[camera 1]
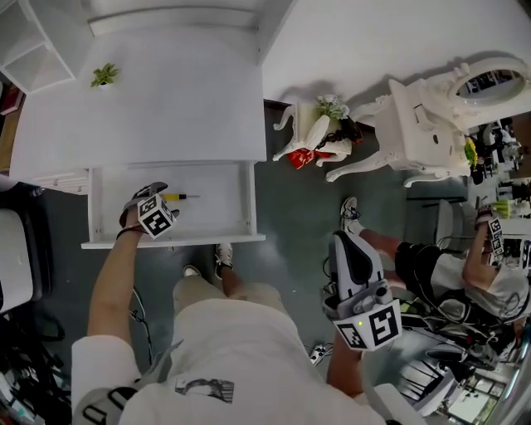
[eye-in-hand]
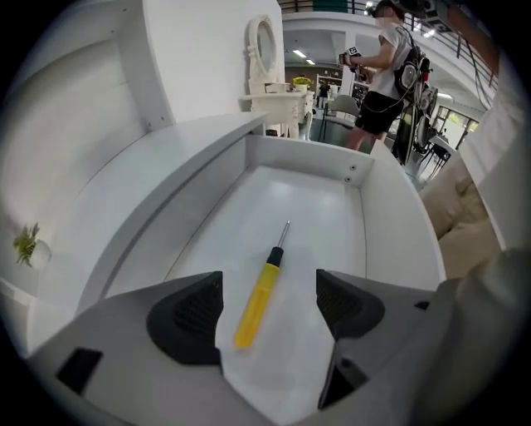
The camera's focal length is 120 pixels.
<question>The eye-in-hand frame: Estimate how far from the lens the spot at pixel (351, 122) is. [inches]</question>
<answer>Around 49.9 in.</answer>
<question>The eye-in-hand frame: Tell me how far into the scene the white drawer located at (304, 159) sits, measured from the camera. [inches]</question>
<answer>Around 9.9 in.</answer>
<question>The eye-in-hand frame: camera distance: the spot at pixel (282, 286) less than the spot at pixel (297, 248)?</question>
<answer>Yes.</answer>
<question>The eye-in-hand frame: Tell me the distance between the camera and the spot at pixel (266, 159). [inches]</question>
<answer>Around 11.2 in.</answer>
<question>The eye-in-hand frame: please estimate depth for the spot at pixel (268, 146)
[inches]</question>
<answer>Around 10.4 in.</answer>
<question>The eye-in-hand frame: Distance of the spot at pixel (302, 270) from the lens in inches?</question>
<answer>Around 5.9 in.</answer>
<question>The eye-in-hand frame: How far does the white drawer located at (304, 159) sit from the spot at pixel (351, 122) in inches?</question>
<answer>Around 70.4 in.</answer>
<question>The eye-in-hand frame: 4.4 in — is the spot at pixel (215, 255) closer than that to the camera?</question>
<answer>No.</answer>
